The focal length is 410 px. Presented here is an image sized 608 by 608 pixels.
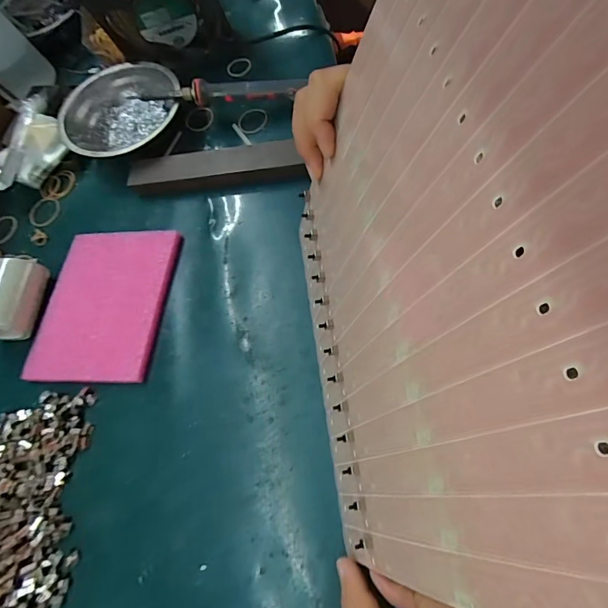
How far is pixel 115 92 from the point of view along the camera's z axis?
1.532ft

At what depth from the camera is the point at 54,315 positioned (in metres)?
0.403

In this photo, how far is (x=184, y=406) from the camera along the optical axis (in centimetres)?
34.8

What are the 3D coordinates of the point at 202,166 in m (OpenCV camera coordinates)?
(-0.096, -0.138, 0.402)

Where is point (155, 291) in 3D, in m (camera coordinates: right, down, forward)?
(-0.127, -0.015, 0.383)

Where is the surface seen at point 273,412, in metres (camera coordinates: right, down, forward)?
(-0.020, 0.079, 0.328)

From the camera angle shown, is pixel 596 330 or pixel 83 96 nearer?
pixel 83 96

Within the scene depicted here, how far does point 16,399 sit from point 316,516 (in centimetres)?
27.5

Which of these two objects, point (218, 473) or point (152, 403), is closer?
point (218, 473)

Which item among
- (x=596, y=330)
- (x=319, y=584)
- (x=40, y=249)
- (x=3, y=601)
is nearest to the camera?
(x=319, y=584)

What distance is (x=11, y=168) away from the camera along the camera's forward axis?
453 mm

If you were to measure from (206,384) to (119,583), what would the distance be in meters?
0.135

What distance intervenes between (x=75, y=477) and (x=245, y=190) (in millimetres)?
274

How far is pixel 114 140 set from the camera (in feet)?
1.551

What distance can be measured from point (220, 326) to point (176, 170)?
0.165 metres

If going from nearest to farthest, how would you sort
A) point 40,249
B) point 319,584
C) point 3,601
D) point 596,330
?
point 319,584
point 3,601
point 40,249
point 596,330

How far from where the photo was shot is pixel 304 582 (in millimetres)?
288

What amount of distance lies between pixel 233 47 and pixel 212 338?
34.6 centimetres

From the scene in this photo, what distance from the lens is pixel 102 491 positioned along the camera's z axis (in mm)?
346

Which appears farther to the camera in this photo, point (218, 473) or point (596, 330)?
point (596, 330)

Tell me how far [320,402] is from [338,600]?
0.117 m

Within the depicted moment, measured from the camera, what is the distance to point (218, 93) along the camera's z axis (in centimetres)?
41.2

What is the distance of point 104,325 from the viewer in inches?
15.19
